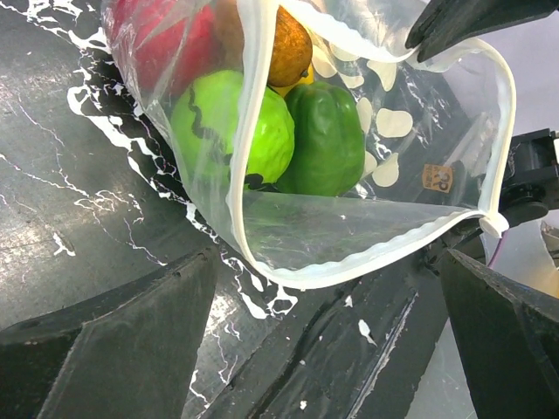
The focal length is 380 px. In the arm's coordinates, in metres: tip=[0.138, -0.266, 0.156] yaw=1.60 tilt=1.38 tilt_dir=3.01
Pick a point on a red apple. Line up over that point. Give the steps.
Red apple: at (143, 51)
Going straight down, the gripper lands at: (310, 264)
Gap right in the picture ≈ -0.073 m
Gap up in the picture ≈ 0.122 m
Picture right, in the arm's axes = (cos(yaw), sin(yaw)) = (cos(1.60), sin(1.60)) = (-0.029, 1.000)
Picture up, in the arm's axes = (-sin(yaw), cos(yaw)) = (-1.000, -0.029)
Move = gap right × picture right + gap up × picture up = -0.073 × (-0.029, 1.000) + 0.122 × (-1.000, -0.029) = (-0.120, -0.077) m
Goal = tip + move = (0.138, -0.266) + (-0.120, -0.077) = (0.018, -0.343) m
Distance to move = √((-0.120)² + (-0.077)²) = 0.143 m
Lined up to begin with (within 0.02 m)? 0.143 ≥ 0.02, so no
